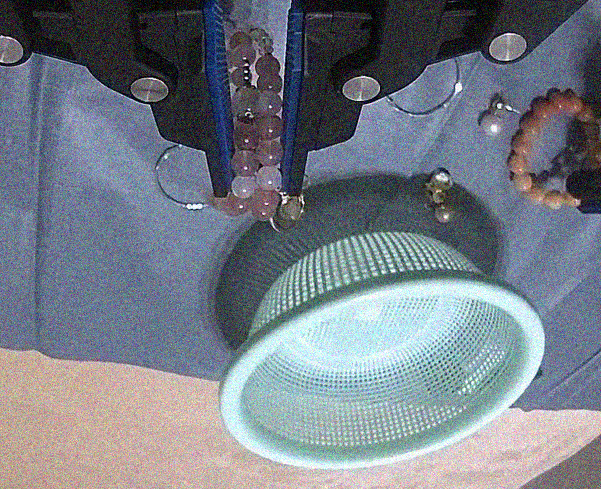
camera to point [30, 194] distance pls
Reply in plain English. Around 9.2 inches.
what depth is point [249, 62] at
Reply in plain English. I'd say 4.3 inches.
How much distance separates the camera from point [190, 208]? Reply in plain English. 10.3 inches, roughly.
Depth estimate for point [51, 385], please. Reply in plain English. The camera is 13.9 inches from point [51, 385].
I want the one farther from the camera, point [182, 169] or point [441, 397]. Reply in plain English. I think point [441, 397].
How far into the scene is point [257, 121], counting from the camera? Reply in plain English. It's roughly 4.5 inches from the lens.
